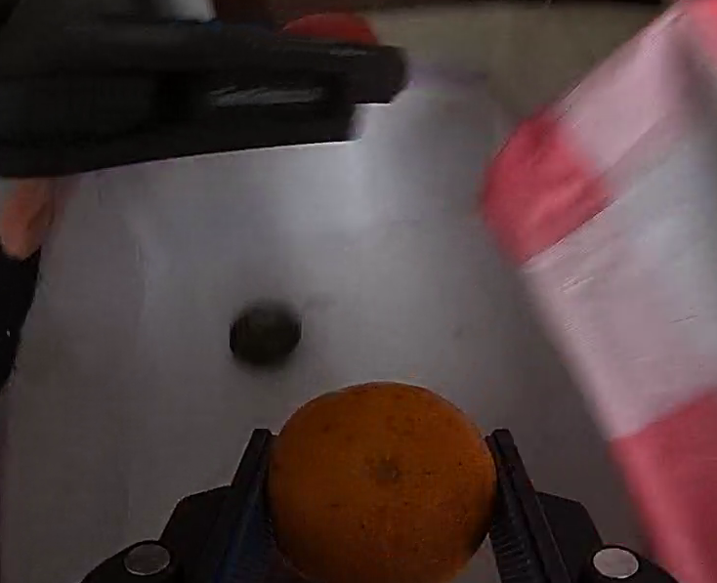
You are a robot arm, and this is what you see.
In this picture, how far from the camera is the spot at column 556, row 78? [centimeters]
around 118.9 cm
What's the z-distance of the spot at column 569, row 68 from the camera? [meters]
around 1.209 m
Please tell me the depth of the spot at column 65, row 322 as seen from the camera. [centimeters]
around 33.0 cm
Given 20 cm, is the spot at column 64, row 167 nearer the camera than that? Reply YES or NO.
YES
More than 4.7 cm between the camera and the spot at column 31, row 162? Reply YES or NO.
YES
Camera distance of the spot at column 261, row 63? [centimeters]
around 10.7 cm
